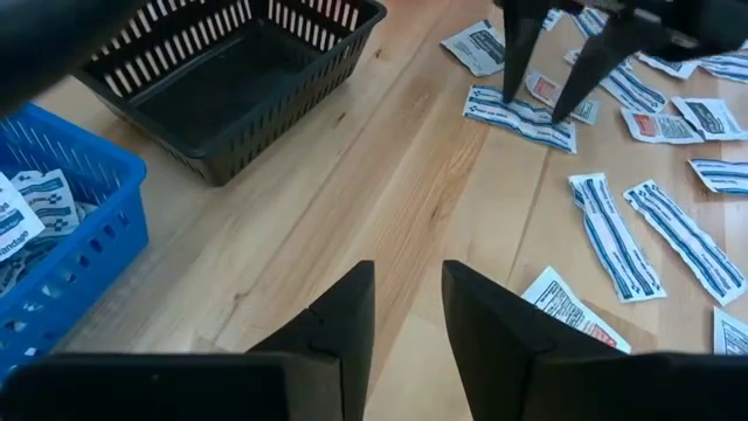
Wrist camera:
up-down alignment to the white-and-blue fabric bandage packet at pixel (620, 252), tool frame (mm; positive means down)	51
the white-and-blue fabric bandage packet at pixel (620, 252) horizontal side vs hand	right
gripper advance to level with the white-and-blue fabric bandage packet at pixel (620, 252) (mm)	125
